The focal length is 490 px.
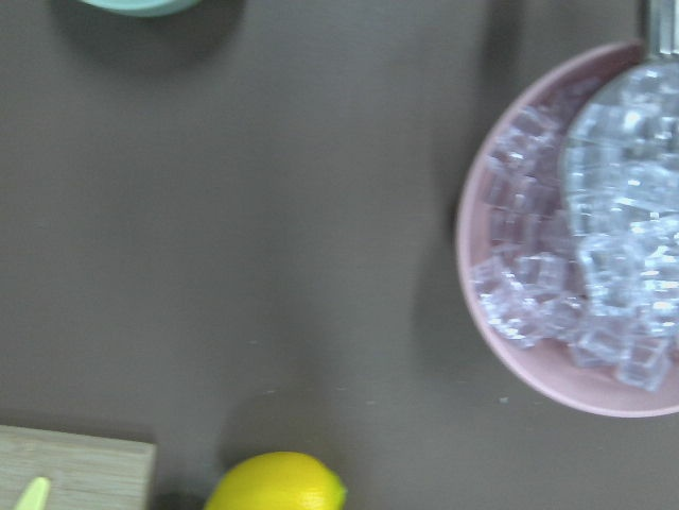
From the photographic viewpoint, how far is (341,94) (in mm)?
296

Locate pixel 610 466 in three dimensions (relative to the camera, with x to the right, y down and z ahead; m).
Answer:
(0.181, 0.144, 0.329)

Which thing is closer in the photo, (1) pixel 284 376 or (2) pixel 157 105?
(2) pixel 157 105

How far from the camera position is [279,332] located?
31.7cm

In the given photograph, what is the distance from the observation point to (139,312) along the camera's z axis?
1.036 feet

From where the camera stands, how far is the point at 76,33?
0.296 metres

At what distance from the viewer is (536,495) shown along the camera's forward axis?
1.085 feet

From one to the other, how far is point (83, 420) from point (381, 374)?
0.658ft

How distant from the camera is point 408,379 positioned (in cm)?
31.9

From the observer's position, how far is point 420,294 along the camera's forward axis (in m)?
0.313

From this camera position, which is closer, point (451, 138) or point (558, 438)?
point (451, 138)

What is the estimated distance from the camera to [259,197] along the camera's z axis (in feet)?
1.001

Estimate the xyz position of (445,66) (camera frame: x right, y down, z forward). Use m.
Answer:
(0.063, -0.113, 0.296)

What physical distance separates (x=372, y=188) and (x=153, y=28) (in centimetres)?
16.3

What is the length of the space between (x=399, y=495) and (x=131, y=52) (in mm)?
330

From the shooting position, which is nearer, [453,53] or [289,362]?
[453,53]

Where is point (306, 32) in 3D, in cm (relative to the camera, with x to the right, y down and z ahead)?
(-2.1, -13.2, 29.3)

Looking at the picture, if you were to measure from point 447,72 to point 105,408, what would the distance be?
0.306m

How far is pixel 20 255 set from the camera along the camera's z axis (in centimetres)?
31.1

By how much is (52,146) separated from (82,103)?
0.106 ft

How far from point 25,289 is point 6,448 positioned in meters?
0.105
